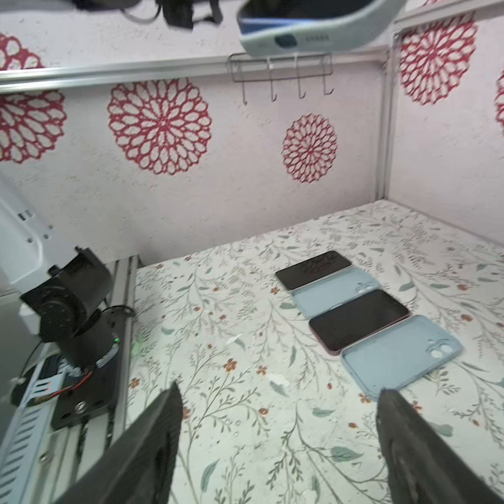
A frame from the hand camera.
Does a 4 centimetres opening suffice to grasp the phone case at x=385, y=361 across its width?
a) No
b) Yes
a

